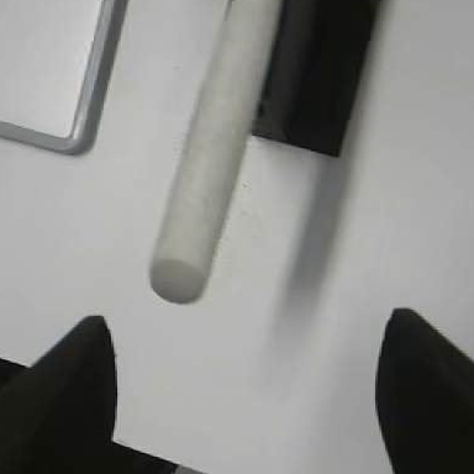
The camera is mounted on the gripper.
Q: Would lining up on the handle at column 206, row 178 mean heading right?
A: no
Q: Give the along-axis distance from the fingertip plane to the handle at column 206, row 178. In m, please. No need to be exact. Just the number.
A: 0.07
